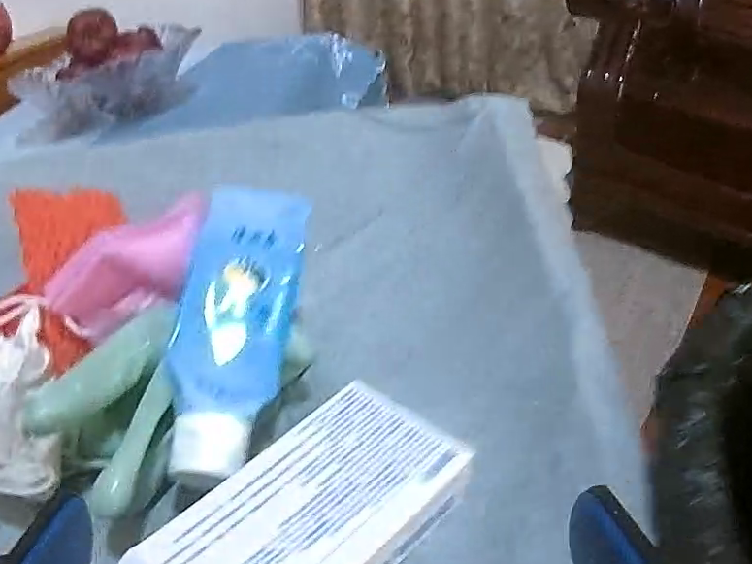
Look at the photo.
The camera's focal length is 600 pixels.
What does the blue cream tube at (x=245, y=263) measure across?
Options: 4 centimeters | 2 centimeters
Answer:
4 centimeters
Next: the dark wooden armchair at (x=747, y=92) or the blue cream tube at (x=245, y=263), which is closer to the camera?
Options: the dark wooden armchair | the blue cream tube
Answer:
the blue cream tube
